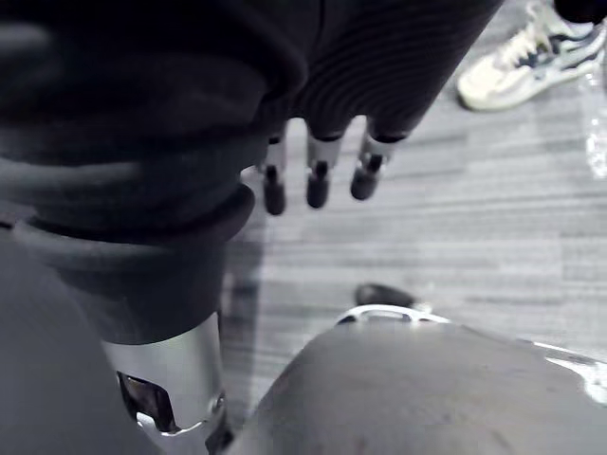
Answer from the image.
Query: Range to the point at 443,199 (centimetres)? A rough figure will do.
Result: 54
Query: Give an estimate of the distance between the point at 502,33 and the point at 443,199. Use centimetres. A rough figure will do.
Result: 35
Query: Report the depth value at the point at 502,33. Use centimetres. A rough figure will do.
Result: 55
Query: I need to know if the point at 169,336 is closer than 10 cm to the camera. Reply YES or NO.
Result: YES.
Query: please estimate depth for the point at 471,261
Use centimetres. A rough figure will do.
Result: 51
